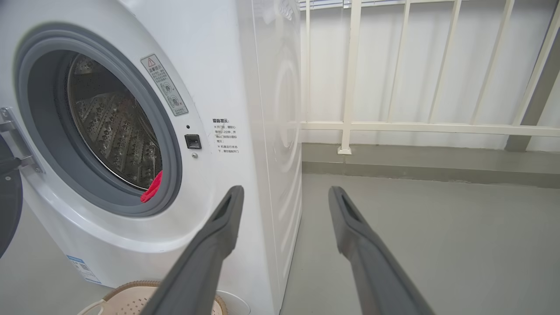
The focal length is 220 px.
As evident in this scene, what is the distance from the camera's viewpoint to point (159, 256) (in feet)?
1.508

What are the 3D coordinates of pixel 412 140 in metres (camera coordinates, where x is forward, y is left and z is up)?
(1.279, -0.806, 0.211)

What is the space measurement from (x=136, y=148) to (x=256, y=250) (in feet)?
1.940

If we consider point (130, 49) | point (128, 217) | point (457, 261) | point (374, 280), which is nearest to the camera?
point (374, 280)

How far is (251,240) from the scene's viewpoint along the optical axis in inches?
14.67

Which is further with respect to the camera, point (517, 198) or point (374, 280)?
point (517, 198)

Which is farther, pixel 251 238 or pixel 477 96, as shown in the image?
pixel 477 96

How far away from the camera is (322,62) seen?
1.162 m

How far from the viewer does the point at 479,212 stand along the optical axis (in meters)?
0.850

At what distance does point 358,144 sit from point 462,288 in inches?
37.10

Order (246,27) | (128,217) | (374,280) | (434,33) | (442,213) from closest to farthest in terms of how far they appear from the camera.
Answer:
1. (374,280)
2. (246,27)
3. (128,217)
4. (442,213)
5. (434,33)

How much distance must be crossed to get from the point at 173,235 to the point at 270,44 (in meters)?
0.402

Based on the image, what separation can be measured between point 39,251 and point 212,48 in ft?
3.667

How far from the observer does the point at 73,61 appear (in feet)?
1.300

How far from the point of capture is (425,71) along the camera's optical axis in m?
1.090

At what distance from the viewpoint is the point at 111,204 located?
451mm

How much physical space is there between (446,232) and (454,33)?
0.857 meters

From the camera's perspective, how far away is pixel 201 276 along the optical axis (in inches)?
2.51

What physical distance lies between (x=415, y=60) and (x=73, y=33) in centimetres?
133.0

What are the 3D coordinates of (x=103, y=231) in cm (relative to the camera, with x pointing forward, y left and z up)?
(49.2, 41.1, -13.2)

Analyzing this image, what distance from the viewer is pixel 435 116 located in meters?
1.099

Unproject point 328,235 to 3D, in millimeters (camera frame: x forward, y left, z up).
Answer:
(794, -182, -223)

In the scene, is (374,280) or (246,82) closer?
(374,280)
